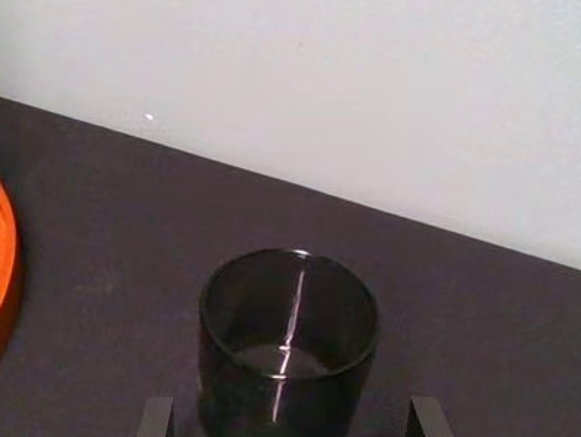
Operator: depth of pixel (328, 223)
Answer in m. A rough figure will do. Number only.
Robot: 0.36
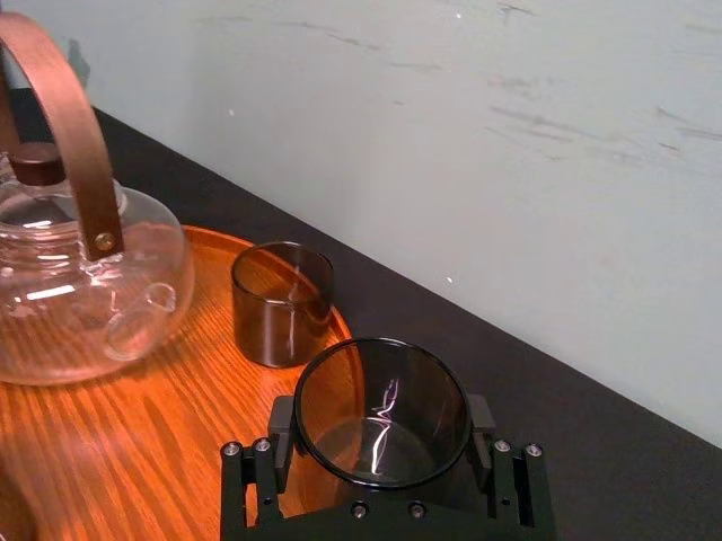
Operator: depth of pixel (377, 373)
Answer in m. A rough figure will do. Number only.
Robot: 0.20
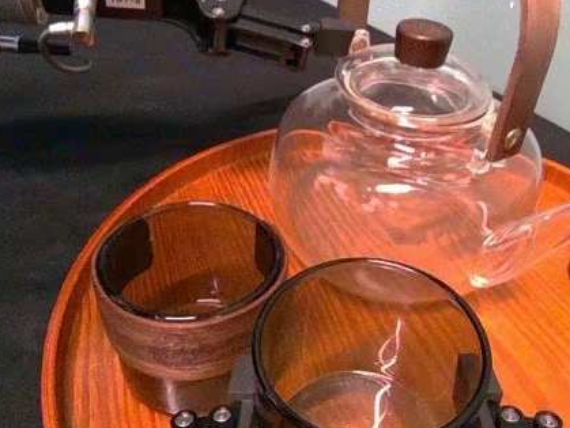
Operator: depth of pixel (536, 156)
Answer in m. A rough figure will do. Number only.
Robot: 0.25
